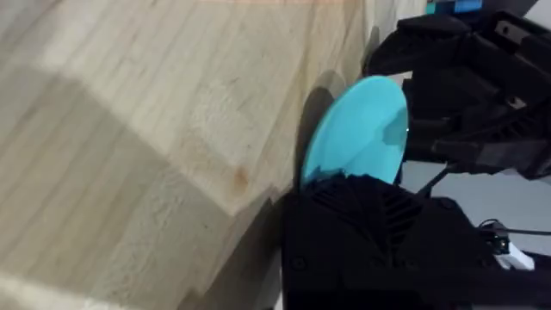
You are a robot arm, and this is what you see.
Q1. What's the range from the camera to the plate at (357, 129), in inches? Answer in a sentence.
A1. The z-distance from the camera to the plate at (357, 129) is 7.6 inches.

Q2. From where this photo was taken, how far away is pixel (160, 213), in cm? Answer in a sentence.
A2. In this image, the depth of pixel (160, 213) is roughly 9.6 centimeters.

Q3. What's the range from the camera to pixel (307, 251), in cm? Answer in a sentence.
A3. Along the camera's viewing axis, pixel (307, 251) is 13.2 centimeters out.

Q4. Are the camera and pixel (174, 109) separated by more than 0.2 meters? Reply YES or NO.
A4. NO

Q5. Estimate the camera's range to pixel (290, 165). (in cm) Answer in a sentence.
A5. The z-distance from the camera to pixel (290, 165) is 16.8 centimeters.

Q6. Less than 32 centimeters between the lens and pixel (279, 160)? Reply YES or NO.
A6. YES

